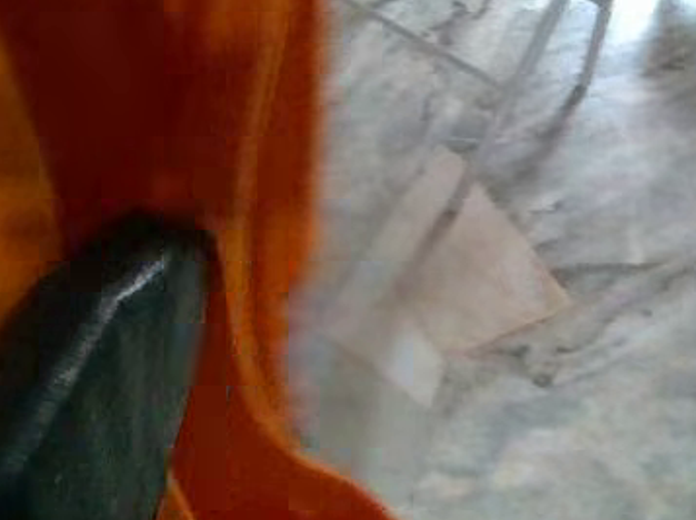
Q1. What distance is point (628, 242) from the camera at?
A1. The camera is 41.4 inches from point (628, 242).

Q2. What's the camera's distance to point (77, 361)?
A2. Around 2.6 inches.

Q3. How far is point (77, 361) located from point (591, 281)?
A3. Just about 39.3 inches.

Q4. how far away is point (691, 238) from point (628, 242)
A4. I'd say 3.8 inches.

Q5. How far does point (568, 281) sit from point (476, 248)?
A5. 4.9 inches

